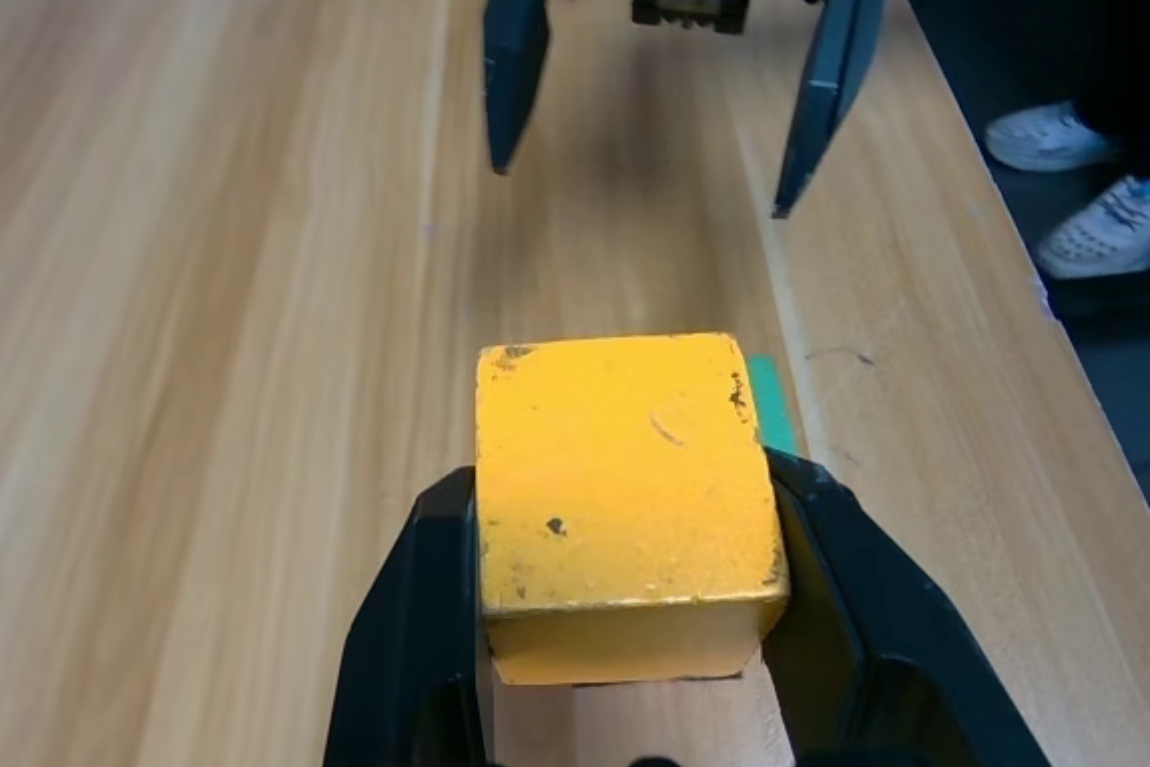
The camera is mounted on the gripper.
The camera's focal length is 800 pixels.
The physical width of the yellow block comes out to 40 mm.
